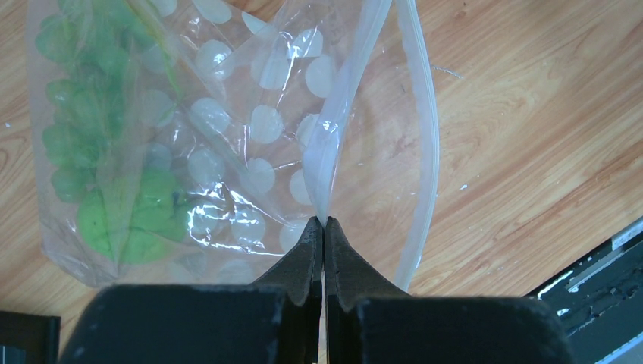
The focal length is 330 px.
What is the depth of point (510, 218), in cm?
30.2
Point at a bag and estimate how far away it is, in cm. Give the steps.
Position in the image: (250, 129)
Opposite edges: (33, 144), (437, 144)
Span in the image = 437 - 33 = 404 px
Real span ≈ 31.8 cm
Distance = focal length * real span / span in the image = 330 * 31.8 / 404 = 26.0 cm
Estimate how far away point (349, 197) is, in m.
0.282
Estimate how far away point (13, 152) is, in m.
0.246
